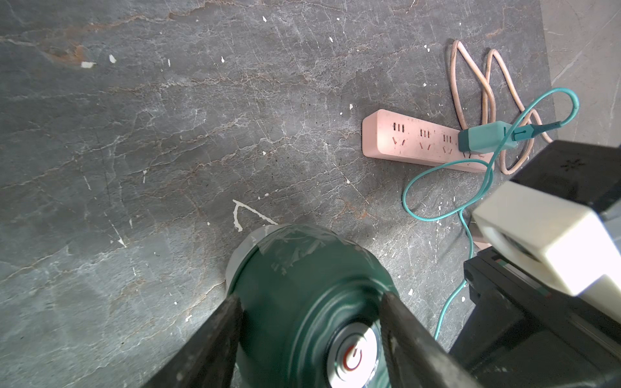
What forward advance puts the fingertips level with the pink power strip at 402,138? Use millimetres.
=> 167 millimetres
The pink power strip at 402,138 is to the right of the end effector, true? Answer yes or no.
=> yes
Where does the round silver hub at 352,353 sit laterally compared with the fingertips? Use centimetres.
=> 1.7 centimetres right
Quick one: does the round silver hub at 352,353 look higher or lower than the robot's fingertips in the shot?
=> lower
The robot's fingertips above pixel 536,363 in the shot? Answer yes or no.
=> yes
